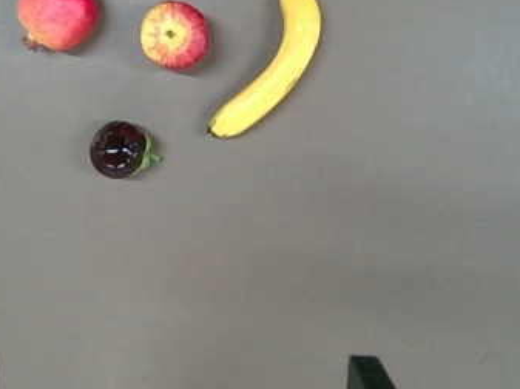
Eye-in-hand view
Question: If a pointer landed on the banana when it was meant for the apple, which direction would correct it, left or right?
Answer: left

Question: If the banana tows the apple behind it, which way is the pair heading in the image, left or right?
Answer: right

